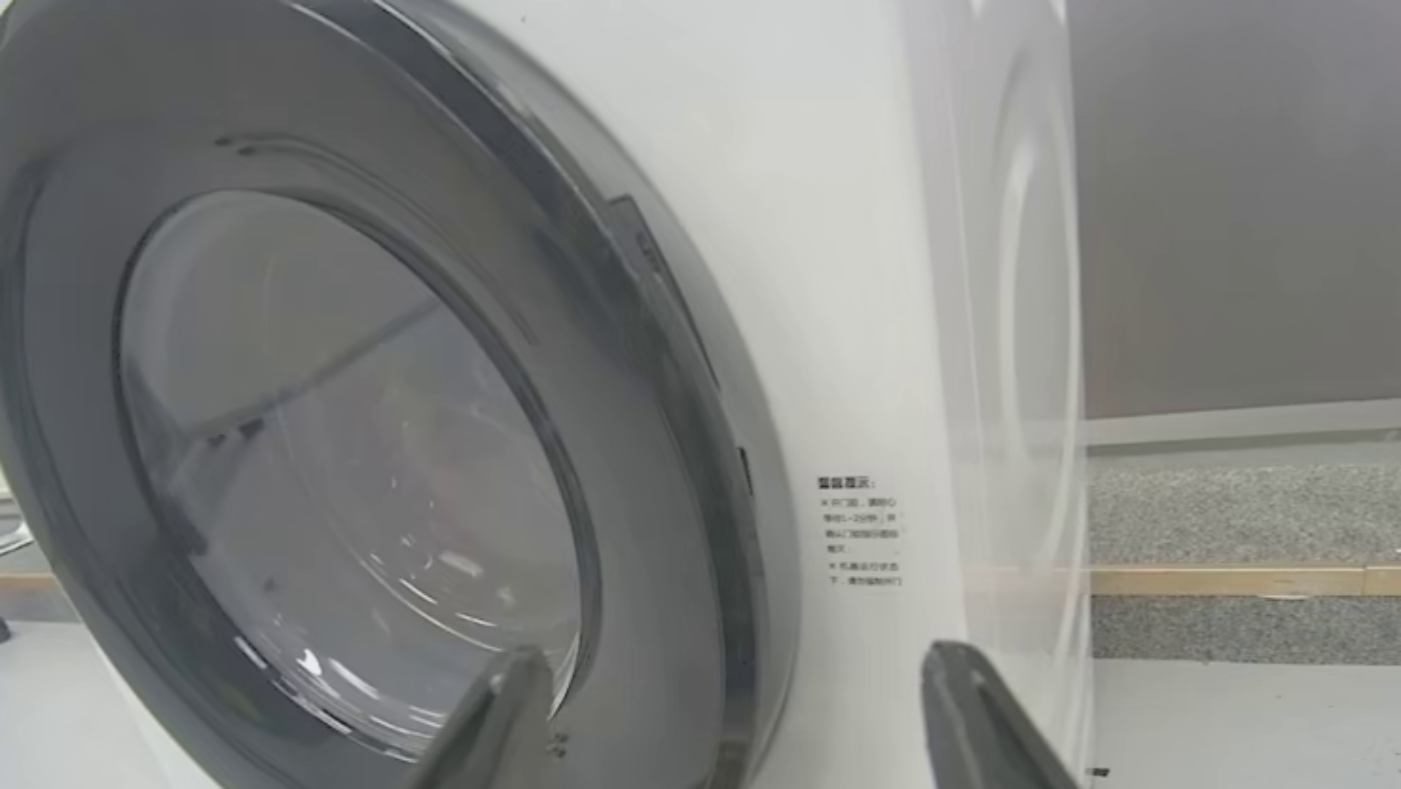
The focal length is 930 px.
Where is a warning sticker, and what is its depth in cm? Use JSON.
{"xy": [857, 505], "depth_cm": 35.6}
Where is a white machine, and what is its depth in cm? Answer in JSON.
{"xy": [478, 196], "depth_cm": 32.4}
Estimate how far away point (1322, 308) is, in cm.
111.7
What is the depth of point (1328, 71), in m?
1.016
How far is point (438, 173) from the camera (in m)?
0.328
